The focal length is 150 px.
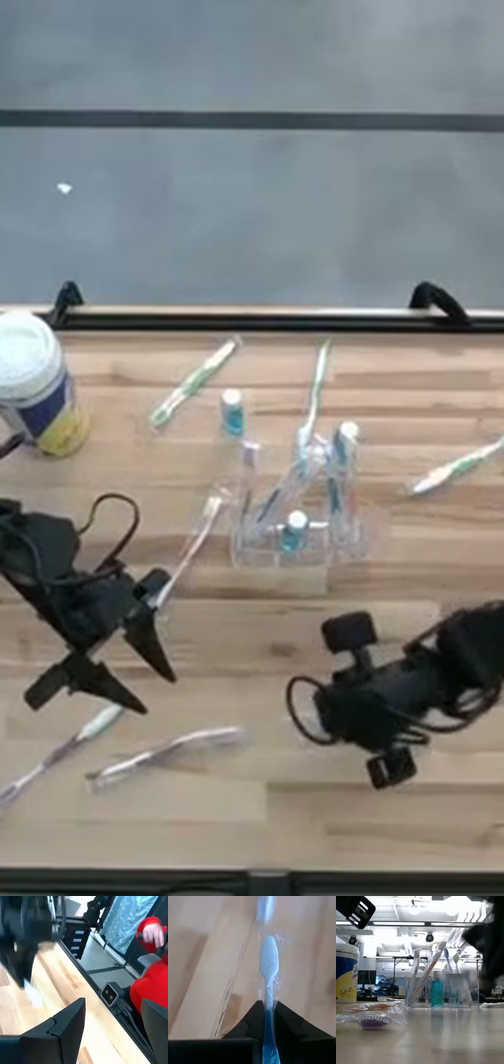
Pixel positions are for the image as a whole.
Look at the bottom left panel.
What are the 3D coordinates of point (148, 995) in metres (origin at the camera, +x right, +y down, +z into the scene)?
(0.201, 0.049, 0.449)

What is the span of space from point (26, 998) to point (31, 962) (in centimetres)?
8.7

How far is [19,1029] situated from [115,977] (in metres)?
1.849

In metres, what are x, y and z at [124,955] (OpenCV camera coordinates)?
(0.654, -0.400, 2.417)

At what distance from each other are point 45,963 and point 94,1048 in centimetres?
26.7

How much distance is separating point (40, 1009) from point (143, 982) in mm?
325

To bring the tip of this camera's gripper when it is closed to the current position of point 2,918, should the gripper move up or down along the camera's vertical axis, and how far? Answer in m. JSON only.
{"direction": "up", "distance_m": 0.108}

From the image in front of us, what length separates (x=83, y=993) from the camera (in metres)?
0.388

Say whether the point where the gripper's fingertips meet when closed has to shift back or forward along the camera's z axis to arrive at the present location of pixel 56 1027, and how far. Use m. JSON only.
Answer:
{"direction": "back", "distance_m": 0.042}

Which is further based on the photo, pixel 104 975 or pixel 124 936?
pixel 124 936

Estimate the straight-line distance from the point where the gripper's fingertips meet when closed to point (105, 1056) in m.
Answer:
0.210

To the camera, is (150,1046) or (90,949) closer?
(150,1046)

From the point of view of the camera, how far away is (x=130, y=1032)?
1.098 ft

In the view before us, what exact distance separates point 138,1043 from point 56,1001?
20.6 centimetres

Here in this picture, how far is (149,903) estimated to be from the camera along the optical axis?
6.331 ft

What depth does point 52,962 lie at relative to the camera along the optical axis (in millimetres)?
454

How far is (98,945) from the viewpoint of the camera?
268.7cm

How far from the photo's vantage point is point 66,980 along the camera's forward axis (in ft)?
1.338

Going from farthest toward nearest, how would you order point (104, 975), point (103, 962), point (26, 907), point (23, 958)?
point (103, 962), point (104, 975), point (23, 958), point (26, 907)

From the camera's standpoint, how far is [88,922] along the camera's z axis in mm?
735

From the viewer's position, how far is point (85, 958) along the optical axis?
2.202m

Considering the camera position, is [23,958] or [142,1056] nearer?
[23,958]

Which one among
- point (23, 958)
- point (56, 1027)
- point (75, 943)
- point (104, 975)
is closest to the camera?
point (56, 1027)

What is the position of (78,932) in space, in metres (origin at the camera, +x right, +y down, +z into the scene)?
(-0.023, -0.223, 0.719)

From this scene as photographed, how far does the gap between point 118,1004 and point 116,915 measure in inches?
94.97

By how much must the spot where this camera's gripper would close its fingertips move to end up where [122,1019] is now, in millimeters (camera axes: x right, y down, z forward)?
(72, 75, 248)

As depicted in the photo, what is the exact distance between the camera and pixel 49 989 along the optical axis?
1.205ft
